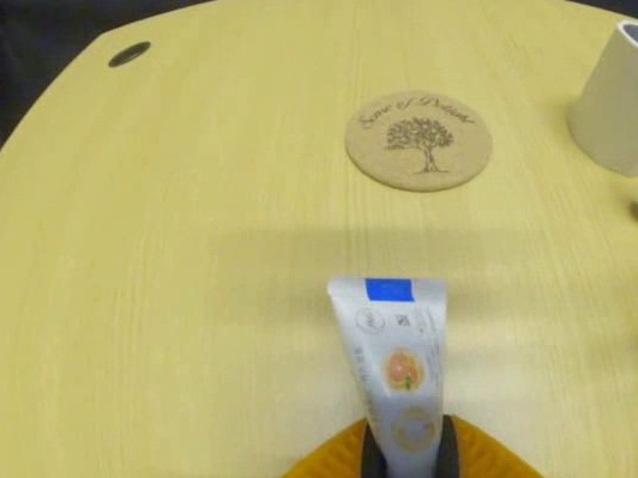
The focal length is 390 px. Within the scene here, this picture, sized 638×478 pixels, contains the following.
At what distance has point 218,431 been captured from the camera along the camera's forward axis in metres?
0.17

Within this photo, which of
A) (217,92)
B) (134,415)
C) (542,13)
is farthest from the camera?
(542,13)

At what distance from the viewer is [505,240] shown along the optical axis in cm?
19.7

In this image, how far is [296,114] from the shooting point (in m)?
0.28

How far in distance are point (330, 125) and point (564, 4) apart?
47.9 centimetres

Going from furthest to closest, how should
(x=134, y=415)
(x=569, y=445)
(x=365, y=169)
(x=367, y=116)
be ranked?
1. (x=367, y=116)
2. (x=365, y=169)
3. (x=134, y=415)
4. (x=569, y=445)

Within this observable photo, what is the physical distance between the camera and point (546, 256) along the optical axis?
187mm

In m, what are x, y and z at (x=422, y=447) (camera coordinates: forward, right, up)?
(0.099, 0.029, -0.074)

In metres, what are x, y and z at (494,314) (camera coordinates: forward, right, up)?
(0.176, 0.088, -0.044)

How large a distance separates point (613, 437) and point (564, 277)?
0.11 m

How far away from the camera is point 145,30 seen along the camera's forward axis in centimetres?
46.0

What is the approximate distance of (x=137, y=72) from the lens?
1.228ft

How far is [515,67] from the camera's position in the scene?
0.942 ft

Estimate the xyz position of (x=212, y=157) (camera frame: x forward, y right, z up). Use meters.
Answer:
(0.268, -0.079, 0.067)

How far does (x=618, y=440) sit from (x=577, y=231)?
0.467ft

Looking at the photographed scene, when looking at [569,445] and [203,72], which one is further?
[203,72]

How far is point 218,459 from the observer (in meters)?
0.16

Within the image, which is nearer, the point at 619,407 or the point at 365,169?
the point at 619,407

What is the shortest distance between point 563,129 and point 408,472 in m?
0.28

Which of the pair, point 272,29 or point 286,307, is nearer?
point 286,307

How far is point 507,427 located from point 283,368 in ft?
0.38

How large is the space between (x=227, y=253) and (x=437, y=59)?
0.26 metres

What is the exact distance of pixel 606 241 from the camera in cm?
18.5
